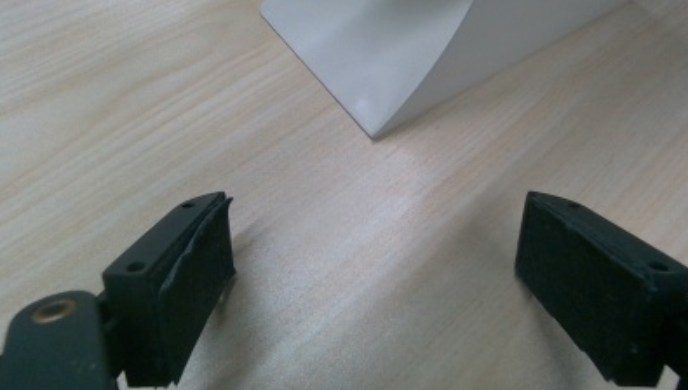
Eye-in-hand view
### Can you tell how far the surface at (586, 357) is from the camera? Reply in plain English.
From the lens, the surface at (586, 357) is about 96mm away.

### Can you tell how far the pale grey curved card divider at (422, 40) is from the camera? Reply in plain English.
From the lens, the pale grey curved card divider at (422, 40) is about 149mm away.

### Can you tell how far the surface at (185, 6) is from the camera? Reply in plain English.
From the lens, the surface at (185, 6) is about 157mm away.

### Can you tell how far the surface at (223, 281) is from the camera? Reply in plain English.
From the lens, the surface at (223, 281) is about 93mm away.

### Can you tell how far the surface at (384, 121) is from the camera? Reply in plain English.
From the lens, the surface at (384, 121) is about 130mm away.

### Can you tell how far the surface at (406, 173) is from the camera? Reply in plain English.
From the lens, the surface at (406, 173) is about 120mm away.

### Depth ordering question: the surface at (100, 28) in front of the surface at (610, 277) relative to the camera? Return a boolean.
false

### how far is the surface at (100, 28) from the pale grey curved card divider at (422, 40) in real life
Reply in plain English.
The real-world distance between the pale grey curved card divider at (422, 40) and the surface at (100, 28) is approximately 130mm.

